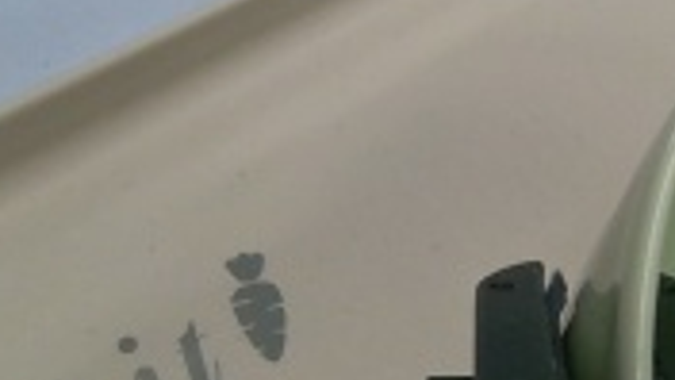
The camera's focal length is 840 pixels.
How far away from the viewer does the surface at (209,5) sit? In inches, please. 6.4 in.
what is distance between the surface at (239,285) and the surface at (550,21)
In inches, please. 3.6 in.
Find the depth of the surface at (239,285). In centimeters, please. 14.6 cm.
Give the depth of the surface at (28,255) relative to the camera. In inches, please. 5.7 in.
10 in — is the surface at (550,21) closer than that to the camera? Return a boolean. True
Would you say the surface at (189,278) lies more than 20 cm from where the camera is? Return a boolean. False
